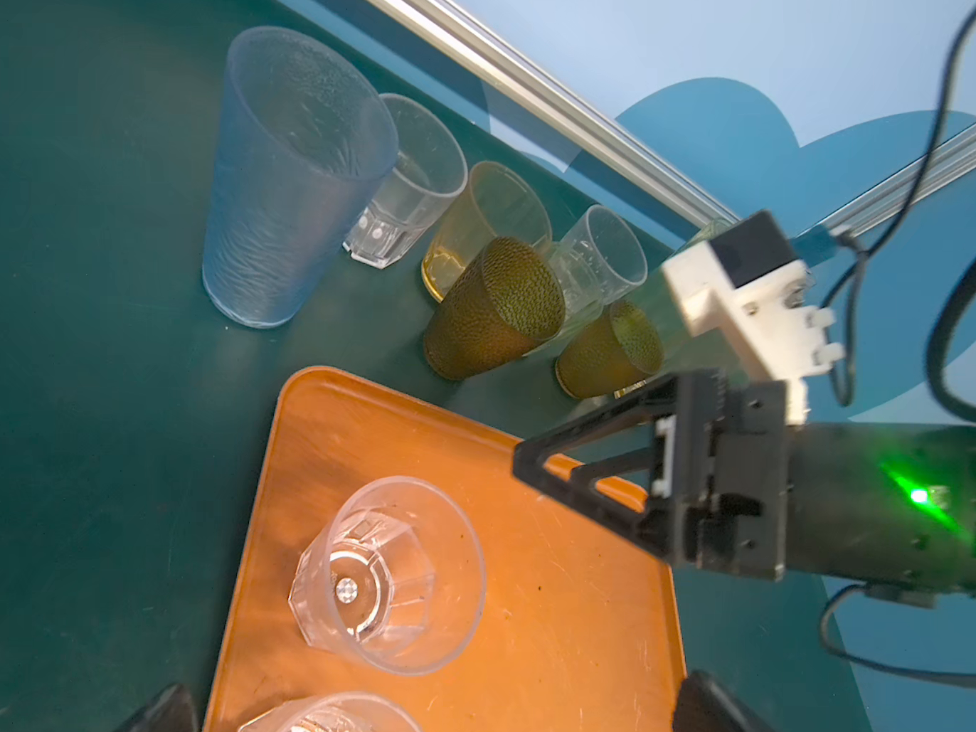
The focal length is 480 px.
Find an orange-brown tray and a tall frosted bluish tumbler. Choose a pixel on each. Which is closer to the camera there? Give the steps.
Orange-brown tray: pixel (543, 717), depth ≈ 32.9 cm
Tall frosted bluish tumbler: pixel (330, 142), depth ≈ 27.4 cm
Compare the depths: 27.4 < 32.9
Answer: tall frosted bluish tumbler
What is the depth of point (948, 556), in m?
0.14
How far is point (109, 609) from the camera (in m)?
0.23
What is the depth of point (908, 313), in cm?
64.9
